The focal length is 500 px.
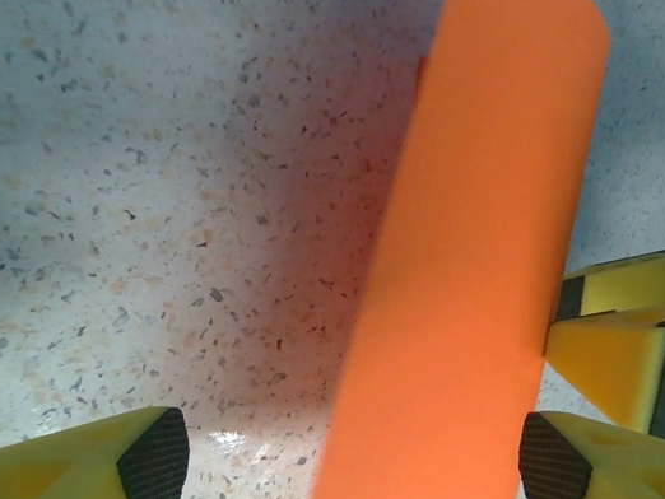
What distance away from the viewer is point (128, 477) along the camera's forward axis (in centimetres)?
7.3

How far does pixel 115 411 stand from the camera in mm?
137

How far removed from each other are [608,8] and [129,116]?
0.814ft

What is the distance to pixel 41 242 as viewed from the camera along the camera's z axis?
0.120 metres

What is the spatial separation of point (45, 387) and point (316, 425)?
0.301ft

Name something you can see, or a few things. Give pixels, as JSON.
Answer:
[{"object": "sheet", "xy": [473, 264]}]

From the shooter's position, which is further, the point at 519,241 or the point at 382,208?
the point at 382,208

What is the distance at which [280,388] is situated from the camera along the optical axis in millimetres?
169

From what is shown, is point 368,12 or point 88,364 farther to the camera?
point 368,12

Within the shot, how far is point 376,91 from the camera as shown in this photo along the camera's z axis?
172 millimetres

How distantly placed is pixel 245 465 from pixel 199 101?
0.117m

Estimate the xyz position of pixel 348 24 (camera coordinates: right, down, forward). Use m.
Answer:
(0.005, -0.073, 0.160)

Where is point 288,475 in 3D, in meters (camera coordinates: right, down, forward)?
(-0.016, 0.081, 0.178)

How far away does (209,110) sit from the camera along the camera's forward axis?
138mm

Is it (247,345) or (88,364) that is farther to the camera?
(247,345)

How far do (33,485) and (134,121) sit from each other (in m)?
0.087

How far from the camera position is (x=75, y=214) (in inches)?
4.86

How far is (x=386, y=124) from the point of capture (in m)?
0.177
